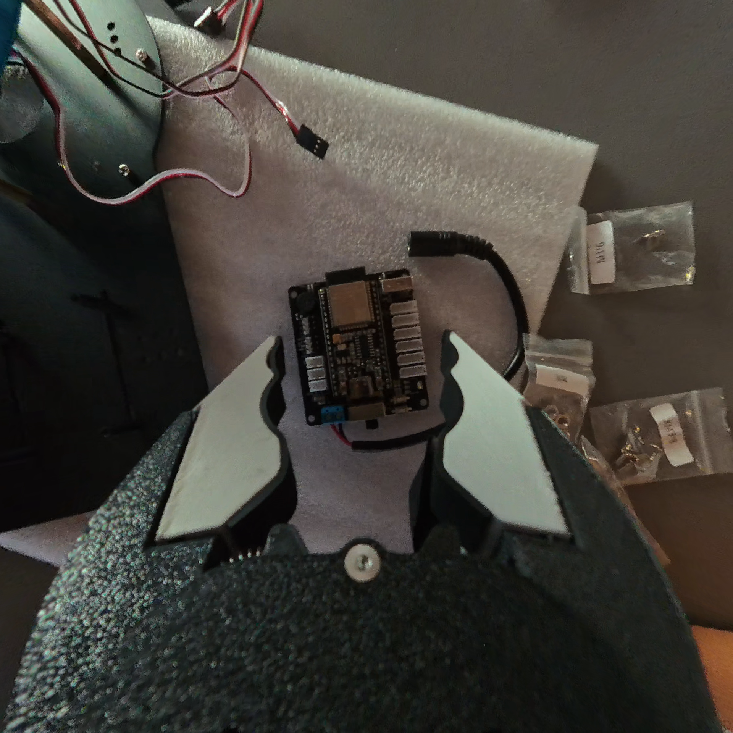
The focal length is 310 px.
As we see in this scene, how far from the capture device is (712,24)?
0.493 ft

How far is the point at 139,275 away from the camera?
14.7cm

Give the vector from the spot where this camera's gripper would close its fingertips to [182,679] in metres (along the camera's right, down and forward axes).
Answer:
(-0.023, 0.056, -0.112)

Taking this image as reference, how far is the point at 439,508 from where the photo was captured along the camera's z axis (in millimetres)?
75

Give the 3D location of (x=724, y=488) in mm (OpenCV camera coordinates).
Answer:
(172, 59, 148)

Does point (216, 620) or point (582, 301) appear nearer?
point (216, 620)

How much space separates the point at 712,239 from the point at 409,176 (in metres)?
0.150

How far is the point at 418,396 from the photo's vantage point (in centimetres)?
14.5

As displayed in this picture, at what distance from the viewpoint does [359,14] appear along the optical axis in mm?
157

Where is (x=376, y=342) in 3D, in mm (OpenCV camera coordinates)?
(5, -11, 142)

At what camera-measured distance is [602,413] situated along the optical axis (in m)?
0.150

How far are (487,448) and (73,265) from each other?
199mm

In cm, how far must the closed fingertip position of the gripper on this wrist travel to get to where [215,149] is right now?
12.1

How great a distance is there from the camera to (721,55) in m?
0.150

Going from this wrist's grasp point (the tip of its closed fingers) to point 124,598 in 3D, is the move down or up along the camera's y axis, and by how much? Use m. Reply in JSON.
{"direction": "down", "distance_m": 0.053}

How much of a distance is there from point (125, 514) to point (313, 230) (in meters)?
0.136

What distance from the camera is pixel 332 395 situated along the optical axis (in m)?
0.144

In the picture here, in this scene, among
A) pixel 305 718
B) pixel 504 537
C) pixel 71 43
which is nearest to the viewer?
pixel 305 718

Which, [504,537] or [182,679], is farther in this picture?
[504,537]

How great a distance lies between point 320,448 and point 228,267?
0.334 ft

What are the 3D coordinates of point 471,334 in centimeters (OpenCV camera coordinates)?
(5.2, -1.6, 15.1)

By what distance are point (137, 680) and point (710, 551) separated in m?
0.228

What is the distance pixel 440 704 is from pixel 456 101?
0.213 m

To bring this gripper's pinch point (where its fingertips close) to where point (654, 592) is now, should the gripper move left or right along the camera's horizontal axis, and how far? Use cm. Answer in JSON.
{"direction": "right", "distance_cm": 4.9}

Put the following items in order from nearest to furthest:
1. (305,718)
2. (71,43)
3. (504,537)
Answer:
(305,718), (504,537), (71,43)

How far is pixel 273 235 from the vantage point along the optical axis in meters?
0.154

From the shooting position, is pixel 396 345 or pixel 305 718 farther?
pixel 396 345
